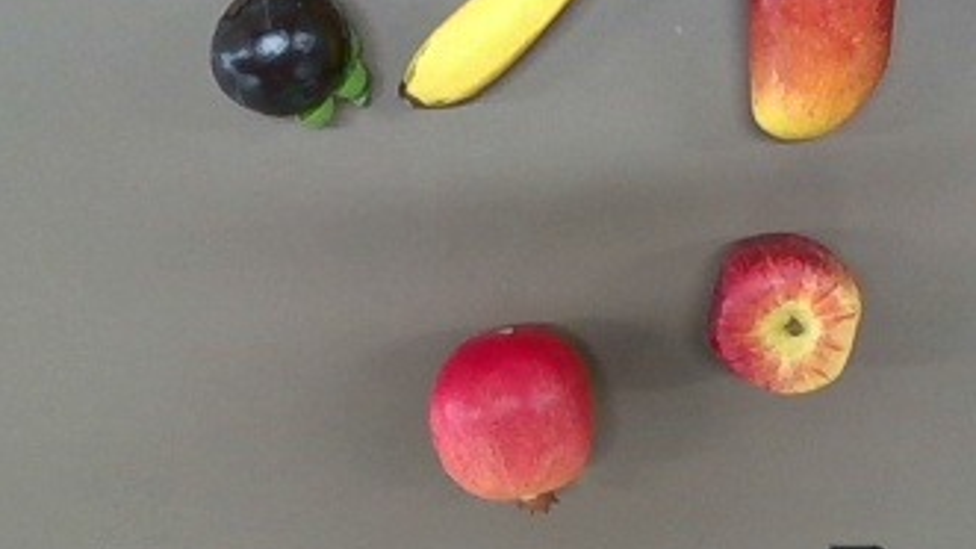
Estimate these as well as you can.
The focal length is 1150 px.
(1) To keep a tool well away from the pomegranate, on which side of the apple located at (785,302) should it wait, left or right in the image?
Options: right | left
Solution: right
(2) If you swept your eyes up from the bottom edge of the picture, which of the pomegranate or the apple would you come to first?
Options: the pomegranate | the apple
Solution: the pomegranate
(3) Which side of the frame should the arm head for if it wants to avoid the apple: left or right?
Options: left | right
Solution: left
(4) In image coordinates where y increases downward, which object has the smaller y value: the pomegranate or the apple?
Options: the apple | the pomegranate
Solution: the apple
